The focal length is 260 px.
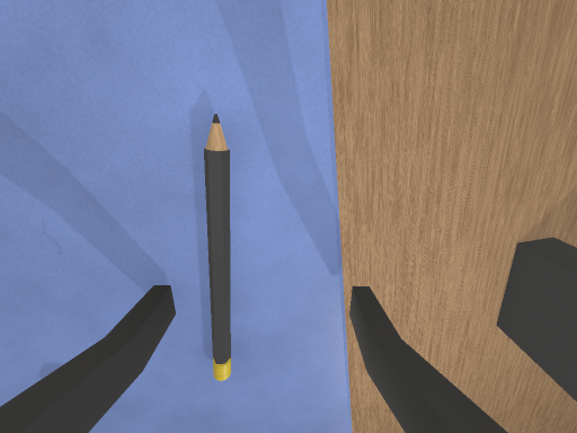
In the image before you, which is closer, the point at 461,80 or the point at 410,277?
the point at 461,80

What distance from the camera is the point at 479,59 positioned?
0.847m

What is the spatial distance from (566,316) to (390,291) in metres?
0.628

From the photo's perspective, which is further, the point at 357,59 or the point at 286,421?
the point at 357,59

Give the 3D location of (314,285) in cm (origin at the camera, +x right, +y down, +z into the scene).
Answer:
(1.1, 2.8, 10.5)

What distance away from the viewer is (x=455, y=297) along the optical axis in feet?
4.112

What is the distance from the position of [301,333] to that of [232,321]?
0.102 ft

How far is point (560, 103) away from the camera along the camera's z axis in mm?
924

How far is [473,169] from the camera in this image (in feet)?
3.278

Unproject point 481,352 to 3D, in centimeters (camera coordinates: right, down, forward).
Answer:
(107.6, 75.6, 143.0)

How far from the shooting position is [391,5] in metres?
0.771

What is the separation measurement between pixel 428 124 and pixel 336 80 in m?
0.372

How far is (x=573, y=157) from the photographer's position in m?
1.010

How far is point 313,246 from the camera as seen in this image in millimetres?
98

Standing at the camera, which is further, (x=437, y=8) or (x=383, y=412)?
(x=383, y=412)

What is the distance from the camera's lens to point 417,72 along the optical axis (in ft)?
2.786

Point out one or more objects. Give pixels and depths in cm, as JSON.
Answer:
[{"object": "pencil", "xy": [219, 246], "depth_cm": 8.7}]

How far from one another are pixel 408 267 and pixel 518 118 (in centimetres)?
69.5
